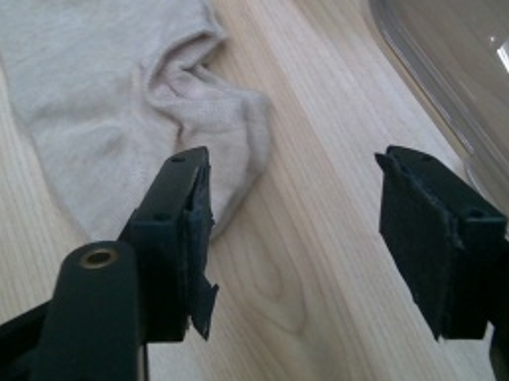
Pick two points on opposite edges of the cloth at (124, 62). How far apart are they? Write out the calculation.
Real span ≈ 9.2 cm
Endpoints: (16, 117), (214, 18)
Span in pixels = √((214 - 16)² + (117 - 18)²) = 221 px
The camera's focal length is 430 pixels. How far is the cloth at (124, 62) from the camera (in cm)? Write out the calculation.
Depth = focal length · real span / span in pixels = 430 · 9.2 / 221 = 17.9 cm
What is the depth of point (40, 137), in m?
0.17
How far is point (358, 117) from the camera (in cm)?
17.3
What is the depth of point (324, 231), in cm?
15.8
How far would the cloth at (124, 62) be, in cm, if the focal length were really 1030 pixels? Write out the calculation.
Depth = focal length · real span / span in pixels = 1030 · 9.2 / 221 = 42.9 cm
